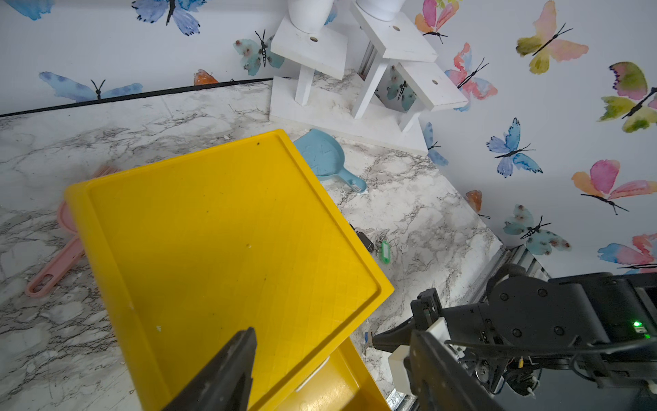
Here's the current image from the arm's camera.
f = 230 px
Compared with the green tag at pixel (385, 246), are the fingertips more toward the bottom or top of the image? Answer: The fingertips are nearer the bottom of the image than the green tag at pixel (385, 246).
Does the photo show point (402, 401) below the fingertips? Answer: Yes.
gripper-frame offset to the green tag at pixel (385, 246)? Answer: In the gripper's own frame, the offset from the fingertips to the green tag at pixel (385, 246) is 11.8 cm to the right, 20.6 cm down and 35.0 cm forward.
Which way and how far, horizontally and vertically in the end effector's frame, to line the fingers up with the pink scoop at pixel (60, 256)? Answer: It's 37.3 cm to the left and 10.8 cm down in the gripper's frame.
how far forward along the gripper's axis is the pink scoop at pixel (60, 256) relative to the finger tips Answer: The pink scoop at pixel (60, 256): 19.3 cm.
